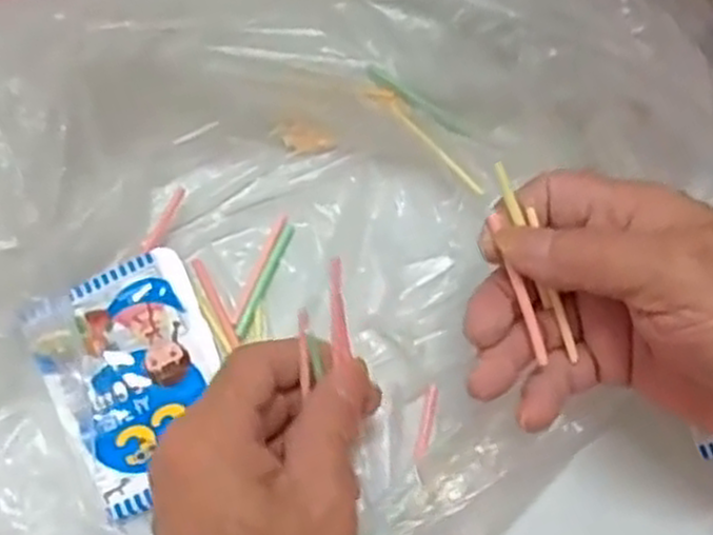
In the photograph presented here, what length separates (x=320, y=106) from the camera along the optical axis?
408 mm

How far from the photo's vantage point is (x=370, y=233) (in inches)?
15.67

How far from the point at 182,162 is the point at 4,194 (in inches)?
3.56

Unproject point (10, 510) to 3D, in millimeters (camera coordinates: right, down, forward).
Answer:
(-142, 99, 341)

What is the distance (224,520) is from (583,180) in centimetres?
17.7

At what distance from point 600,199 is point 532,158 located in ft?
0.362

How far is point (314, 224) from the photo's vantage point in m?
0.399

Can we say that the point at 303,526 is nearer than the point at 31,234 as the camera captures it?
Yes

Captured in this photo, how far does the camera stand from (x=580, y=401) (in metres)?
0.354

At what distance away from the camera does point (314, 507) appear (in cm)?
27.2

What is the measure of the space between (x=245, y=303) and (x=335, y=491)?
12.9cm

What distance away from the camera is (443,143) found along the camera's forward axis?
0.396 m

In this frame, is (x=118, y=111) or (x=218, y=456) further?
(x=118, y=111)

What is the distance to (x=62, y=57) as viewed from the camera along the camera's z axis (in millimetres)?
374

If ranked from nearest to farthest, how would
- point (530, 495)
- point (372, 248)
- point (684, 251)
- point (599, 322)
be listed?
point (684, 251) → point (599, 322) → point (530, 495) → point (372, 248)

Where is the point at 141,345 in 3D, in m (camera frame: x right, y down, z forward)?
(-0.097, 0.035, 0.374)

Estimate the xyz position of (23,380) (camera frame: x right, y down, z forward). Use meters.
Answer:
(-0.147, 0.050, 0.367)

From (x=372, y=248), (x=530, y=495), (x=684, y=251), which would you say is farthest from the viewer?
(x=372, y=248)

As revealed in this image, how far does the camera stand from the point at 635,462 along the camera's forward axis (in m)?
0.355

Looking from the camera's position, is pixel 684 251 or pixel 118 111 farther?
pixel 118 111

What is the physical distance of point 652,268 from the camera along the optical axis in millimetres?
268

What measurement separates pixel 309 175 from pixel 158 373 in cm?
11.8

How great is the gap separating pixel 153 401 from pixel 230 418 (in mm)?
94
